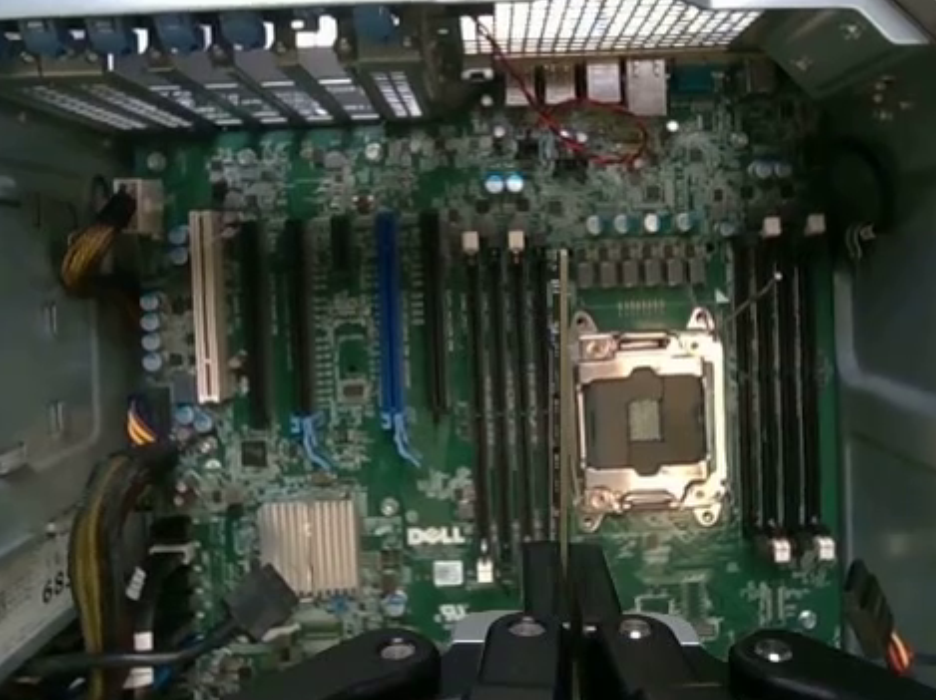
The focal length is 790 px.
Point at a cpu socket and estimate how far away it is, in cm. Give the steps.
Location: (651, 387)
Opposite edges: (648, 332), (653, 509)
Size in pixels = √((653 - 648)² + (509 - 332)²) = 177 px
Real size ≈ 8.3 cm
Distance from the camera = focal length × real size / size in pixels = 790 × 8.3 / 177 = 37.0 cm
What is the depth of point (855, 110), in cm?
33.7
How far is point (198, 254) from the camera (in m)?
0.348
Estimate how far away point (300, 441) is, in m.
0.364
